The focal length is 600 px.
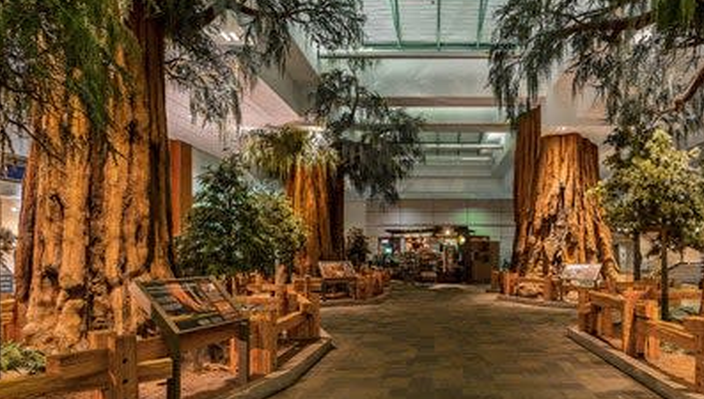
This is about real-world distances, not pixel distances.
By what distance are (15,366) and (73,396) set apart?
66 cm

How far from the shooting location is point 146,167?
20.4ft

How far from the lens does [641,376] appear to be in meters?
5.52

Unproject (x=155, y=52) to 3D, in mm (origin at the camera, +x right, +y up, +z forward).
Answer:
(-1985, 1520, 6524)

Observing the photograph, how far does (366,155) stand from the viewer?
54.5 feet

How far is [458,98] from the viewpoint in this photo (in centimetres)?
1546

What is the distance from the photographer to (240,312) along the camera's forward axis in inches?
219

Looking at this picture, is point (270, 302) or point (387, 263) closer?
point (270, 302)

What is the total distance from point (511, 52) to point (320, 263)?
9.59 metres

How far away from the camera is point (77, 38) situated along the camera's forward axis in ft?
12.4

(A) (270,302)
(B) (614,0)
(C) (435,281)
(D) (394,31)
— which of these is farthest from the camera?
(C) (435,281)

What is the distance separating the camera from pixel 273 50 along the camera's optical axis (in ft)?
21.3

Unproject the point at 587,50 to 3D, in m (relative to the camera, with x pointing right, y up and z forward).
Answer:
(2.96, 1.87, 7.21)

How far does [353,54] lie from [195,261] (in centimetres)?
811

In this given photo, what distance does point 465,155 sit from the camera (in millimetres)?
28368

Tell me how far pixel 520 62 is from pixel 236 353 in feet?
14.0

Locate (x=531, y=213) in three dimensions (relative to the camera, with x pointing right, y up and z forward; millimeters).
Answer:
(5030, -394, 16374)

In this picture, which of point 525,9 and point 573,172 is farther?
point 573,172

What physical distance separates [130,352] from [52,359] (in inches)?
17.2

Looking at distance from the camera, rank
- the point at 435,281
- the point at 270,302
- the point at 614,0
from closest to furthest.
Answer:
the point at 614,0 < the point at 270,302 < the point at 435,281

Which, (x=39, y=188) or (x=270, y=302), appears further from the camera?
(x=270, y=302)

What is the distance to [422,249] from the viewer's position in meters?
25.8

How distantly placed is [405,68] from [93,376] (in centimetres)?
1329
